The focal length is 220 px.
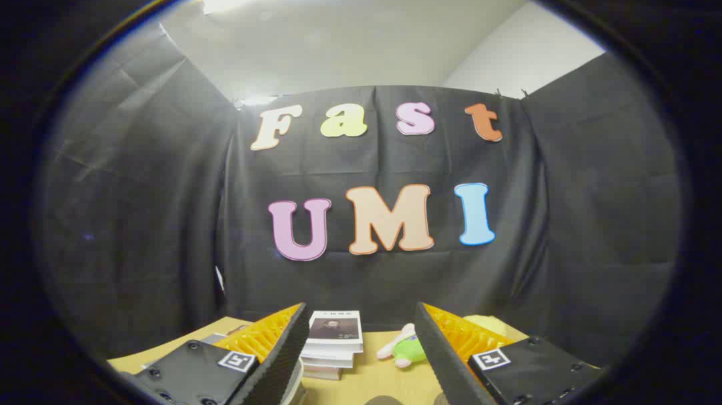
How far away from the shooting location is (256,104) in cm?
120.1

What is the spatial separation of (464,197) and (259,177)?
1.019 meters

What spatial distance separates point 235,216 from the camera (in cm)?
101.1

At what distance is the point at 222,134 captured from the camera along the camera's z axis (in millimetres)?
1024

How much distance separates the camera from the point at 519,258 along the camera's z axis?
0.805 metres

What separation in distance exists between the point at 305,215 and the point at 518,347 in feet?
3.236

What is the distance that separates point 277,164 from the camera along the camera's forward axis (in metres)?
1.066

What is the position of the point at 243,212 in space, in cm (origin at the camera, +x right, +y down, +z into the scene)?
(-60.8, 4.4, 102.3)

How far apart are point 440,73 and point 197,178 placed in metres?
2.351

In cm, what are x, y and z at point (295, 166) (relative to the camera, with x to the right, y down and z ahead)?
(-32.3, -20.8, 104.6)

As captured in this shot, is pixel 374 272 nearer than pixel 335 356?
No

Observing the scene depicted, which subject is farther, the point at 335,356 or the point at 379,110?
the point at 379,110

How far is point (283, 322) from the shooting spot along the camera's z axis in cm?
10.5

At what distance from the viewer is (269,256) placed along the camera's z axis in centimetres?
96.4

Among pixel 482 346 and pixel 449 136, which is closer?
pixel 482 346

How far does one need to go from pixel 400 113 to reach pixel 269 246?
1007 millimetres

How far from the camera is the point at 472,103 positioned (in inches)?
40.99

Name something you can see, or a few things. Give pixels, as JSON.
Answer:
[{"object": "pale room wall", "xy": [530, 54]}, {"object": "light wooden bench", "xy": [349, 393]}, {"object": "white ceiling", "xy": [363, 34]}]
